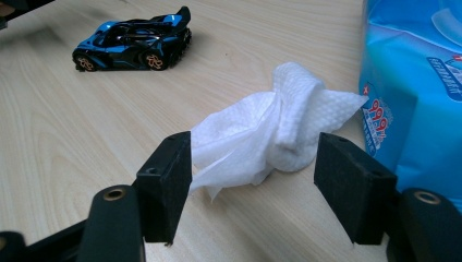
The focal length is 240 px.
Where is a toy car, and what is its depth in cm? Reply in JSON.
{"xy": [136, 44], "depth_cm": 23.4}
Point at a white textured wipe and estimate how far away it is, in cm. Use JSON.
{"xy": [257, 138], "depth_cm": 10.7}
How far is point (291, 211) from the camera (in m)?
0.131
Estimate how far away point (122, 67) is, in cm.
25.4
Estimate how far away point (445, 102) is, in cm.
8.7
